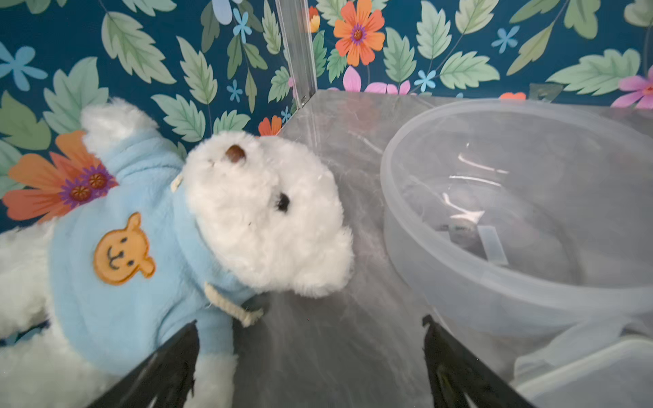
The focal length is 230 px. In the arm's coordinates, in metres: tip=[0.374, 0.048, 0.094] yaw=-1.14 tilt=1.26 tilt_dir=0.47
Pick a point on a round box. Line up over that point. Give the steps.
Round box: pixel (512, 218)
Spot straight below the gripper: (332, 377)
Offset right in the image ≈ 0.168 m
Offset up in the image ≈ 0.102 m
Image right, in the arm's axes = (cos(yaw), sin(yaw)) = (cos(-1.14), sin(-1.14)) = (0.418, -0.909)
Image up, in the arm's axes = (-sin(yaw), cos(yaw)) = (0.909, 0.418)
Move = offset right * image right + offset up * image up = 0.168 * (0.418, -0.909) + 0.102 * (0.909, 0.418) = (0.163, -0.110) m
New position = tip + move = (0.374, 0.048) + (0.163, -0.110) = (0.537, -0.062) m
Distance to move = sqrt(0.163^2 + (-0.110)^2) = 0.197 m
Lined up already (within 0.02 m)? 0.197 >= 0.02, so no
